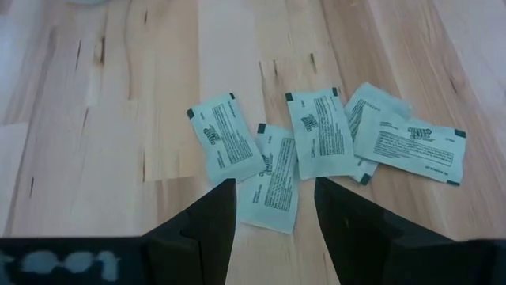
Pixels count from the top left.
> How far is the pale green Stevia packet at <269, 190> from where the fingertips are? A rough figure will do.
It's 0.04 m.
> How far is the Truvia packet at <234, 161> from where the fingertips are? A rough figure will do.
It's 0.05 m.
